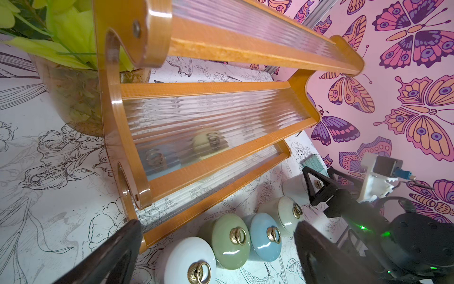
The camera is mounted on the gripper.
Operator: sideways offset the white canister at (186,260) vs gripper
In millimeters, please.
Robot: 44 mm left.
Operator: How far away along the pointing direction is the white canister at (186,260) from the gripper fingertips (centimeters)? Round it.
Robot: 6 cm.
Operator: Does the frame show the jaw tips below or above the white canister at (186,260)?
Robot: Above.
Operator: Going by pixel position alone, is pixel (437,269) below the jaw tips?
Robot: Yes.
